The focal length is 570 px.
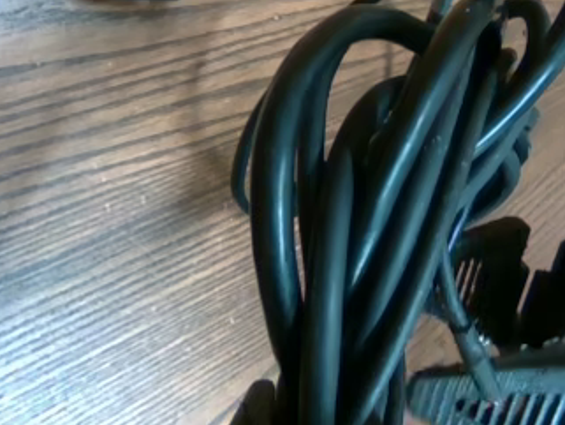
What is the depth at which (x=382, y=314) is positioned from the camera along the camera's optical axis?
79 mm

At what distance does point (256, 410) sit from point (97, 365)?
14.6cm

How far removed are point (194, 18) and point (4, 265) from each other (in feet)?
0.334

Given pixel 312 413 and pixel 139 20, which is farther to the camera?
pixel 139 20

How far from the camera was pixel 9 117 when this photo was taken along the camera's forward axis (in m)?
0.172

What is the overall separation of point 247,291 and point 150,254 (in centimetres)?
5.1

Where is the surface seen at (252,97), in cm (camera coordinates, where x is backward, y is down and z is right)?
(-22.3, -4.4, -1.1)

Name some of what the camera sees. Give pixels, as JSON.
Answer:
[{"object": "cords", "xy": [354, 193]}]

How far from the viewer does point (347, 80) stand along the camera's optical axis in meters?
0.253

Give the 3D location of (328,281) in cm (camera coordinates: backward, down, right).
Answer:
(-7.6, 0.9, 0.6)

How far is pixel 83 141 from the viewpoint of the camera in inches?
7.38

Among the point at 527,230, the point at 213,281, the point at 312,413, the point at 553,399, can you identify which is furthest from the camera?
the point at 527,230

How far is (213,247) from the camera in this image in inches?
9.02

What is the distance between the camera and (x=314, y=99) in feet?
0.273

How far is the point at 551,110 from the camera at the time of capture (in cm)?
37.5

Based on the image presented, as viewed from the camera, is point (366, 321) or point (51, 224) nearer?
point (366, 321)

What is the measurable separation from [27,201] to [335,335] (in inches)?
5.42

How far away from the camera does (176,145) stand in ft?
0.683
